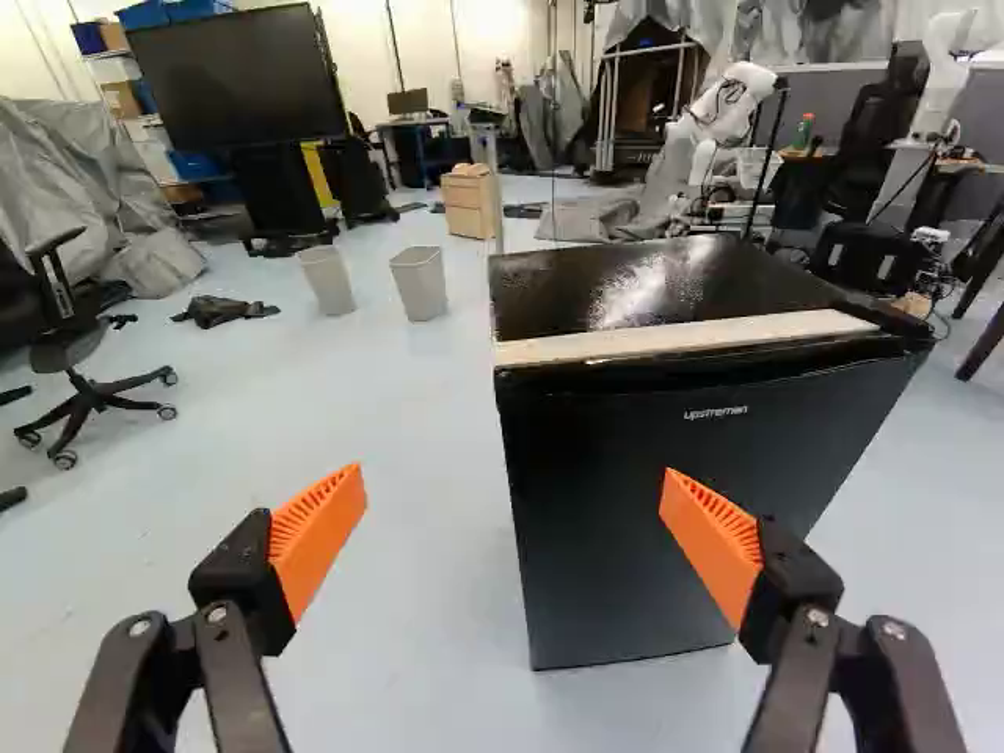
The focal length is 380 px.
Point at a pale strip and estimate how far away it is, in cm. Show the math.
Position in the image: (689, 336)
Edge pixels: (495, 357), (863, 320)
Apparent size = sqrt((863 - 495)^2 + (357 - 320)^2) = 370 px
Real size: about 42.2 cm
Distance = focal length * real size / apparent size = 380 * 42.2 / 370 = 43.3 cm
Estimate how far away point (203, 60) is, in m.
2.715
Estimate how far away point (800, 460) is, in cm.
47.7
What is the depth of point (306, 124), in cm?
293.7
